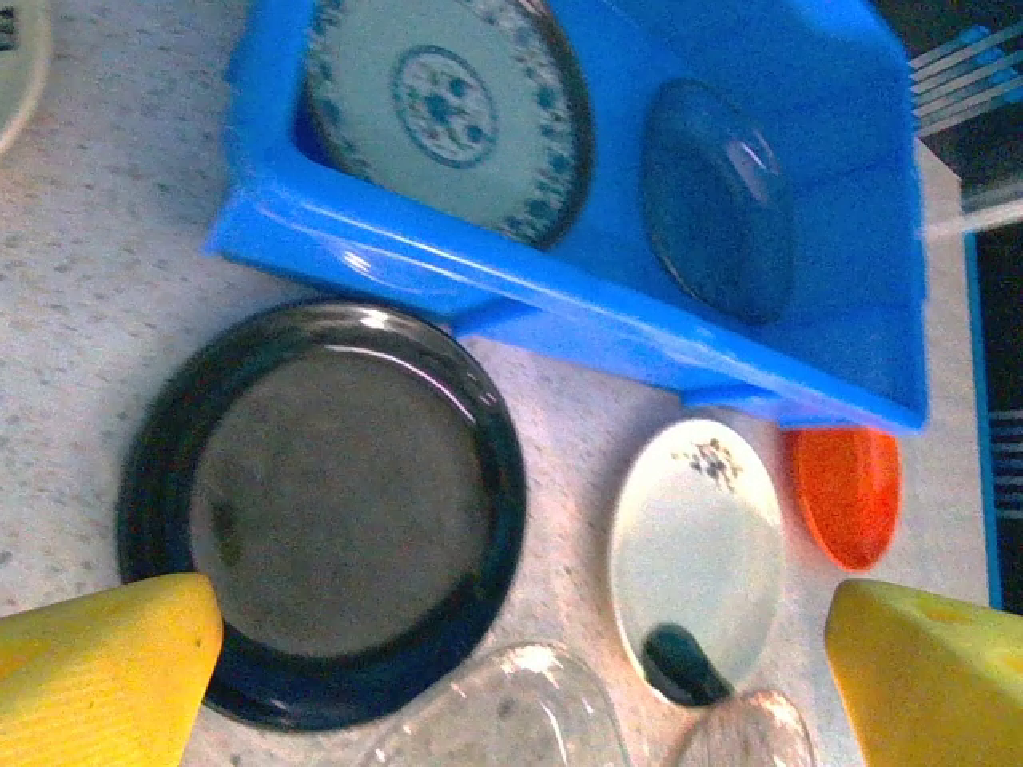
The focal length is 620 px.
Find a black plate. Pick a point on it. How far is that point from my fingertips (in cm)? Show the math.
Where the fingertips would meet: at (519, 611), depth ≈ 9.3 cm
Black plate: at (325, 464), depth ≈ 22.9 cm
Ahead = object depth − fingertip depth = 22.9 − 9.3 = 13.6 cm
Right of the fingertips ≈ -7.0 cm
Down from the fingertips ≈ -0.4 cm
Distance = √(ahead² + right² + down²) = √(13.6² + (-7.0)² + (-0.4)²) = 15.3 cm
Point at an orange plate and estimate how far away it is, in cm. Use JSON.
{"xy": [847, 470], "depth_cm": 46.9}
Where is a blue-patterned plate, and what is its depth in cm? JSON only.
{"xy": [449, 103], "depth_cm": 27.0}
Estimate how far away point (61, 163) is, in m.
0.193
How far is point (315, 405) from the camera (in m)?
0.227
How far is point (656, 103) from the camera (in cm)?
35.9
